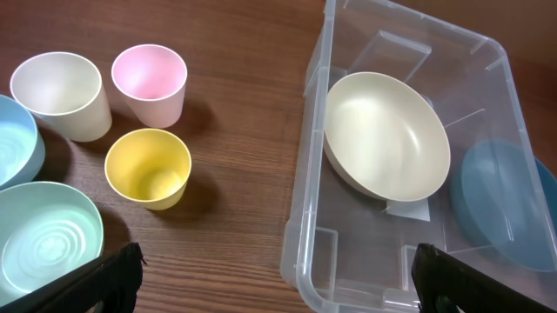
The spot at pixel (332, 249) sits 0.36 meters from the camera.
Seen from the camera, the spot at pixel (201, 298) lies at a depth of 0.31 meters.
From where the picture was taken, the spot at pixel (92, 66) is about 0.29 meters away.
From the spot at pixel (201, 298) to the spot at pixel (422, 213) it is 0.33 meters.
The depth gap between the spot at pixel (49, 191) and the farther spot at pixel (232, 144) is 0.11 meters.
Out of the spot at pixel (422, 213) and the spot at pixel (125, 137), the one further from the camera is the spot at pixel (422, 213).
